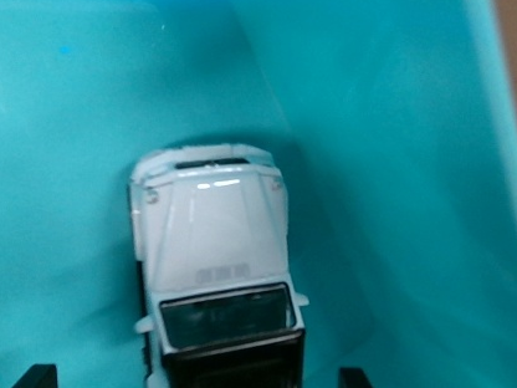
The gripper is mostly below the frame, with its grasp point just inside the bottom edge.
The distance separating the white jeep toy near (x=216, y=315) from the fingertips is 0.031 metres.
